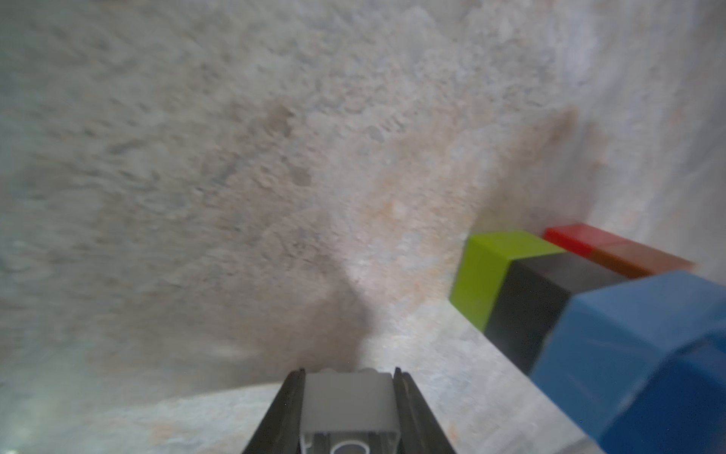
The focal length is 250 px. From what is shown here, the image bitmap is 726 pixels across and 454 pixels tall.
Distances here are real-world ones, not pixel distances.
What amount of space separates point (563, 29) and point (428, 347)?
0.386 ft

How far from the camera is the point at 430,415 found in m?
0.07

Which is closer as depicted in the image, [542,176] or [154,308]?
[154,308]

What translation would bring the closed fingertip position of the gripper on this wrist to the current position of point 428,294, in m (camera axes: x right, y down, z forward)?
(0.030, -0.029, 0.007)

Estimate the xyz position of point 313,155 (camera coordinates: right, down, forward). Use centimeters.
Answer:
(-1.0, -2.0, 6.4)

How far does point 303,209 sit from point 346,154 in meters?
0.02

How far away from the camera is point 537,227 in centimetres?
11.1

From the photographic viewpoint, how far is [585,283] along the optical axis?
7.5 cm

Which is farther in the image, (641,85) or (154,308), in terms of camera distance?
(641,85)

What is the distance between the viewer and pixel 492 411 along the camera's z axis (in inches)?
7.20

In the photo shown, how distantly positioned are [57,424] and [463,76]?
0.469ft

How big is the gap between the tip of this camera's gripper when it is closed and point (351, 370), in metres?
0.009

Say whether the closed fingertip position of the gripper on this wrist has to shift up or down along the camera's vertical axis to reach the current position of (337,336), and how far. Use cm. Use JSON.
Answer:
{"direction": "up", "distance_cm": 1.7}

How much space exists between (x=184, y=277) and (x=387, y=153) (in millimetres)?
62

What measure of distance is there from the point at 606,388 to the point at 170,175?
11.5cm

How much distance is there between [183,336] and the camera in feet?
0.23

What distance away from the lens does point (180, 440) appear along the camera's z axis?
0.09 m

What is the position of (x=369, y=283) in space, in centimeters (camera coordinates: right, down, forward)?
(0.6, 1.5, 8.8)

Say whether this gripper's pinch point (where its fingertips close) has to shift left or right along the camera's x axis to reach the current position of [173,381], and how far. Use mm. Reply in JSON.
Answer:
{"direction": "left", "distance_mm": 54}

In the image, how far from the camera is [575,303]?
0.07 meters

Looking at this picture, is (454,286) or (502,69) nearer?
(502,69)

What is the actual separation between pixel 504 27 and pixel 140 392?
0.14 meters

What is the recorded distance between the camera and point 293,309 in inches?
3.19

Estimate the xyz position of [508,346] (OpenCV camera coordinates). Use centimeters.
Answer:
(5.4, 3.5, 8.7)

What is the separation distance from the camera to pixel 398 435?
0.07 metres
